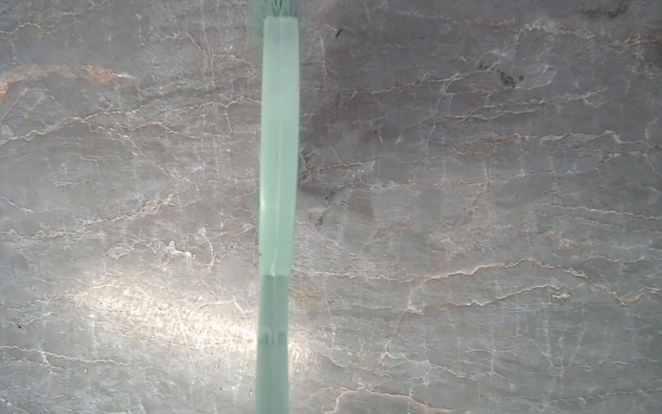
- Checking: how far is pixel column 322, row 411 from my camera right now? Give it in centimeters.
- ~26 centimetres
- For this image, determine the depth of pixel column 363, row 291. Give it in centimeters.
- ~26 centimetres
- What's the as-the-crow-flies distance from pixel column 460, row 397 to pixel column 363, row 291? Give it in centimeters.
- ~10 centimetres
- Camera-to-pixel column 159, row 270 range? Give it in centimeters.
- ~25 centimetres
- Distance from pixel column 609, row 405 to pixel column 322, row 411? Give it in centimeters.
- ~19 centimetres
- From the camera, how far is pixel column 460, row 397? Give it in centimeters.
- ~27 centimetres
